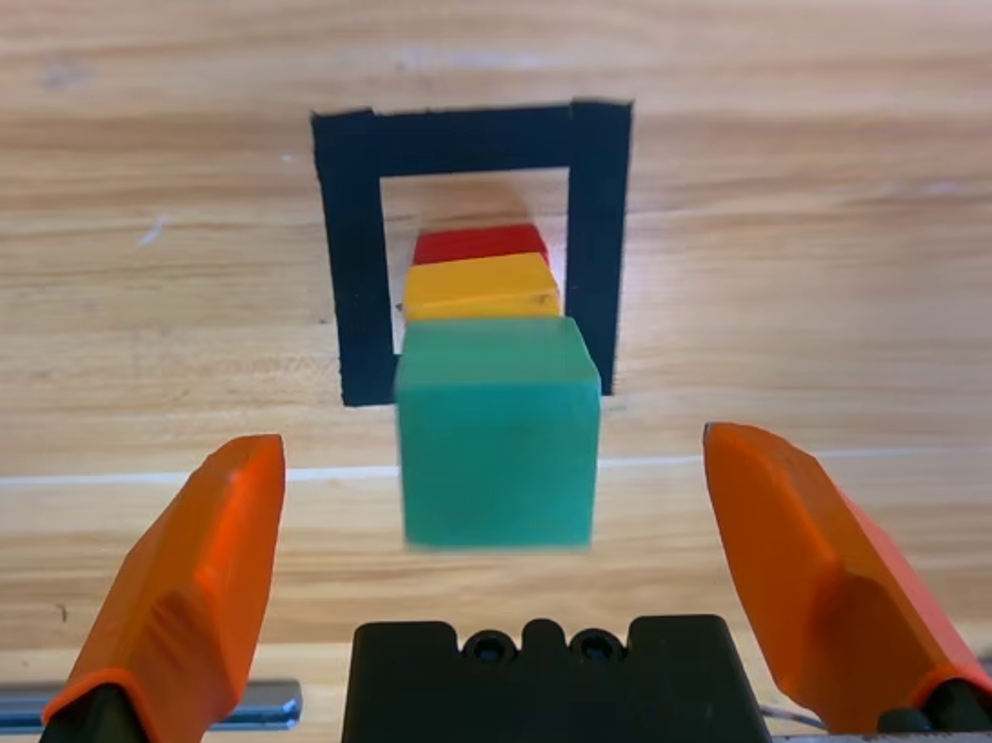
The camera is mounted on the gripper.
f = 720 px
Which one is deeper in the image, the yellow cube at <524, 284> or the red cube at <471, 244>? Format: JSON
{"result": "red cube"}
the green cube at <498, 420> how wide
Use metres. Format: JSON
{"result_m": 0.040}
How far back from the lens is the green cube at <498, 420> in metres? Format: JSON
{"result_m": 0.141}
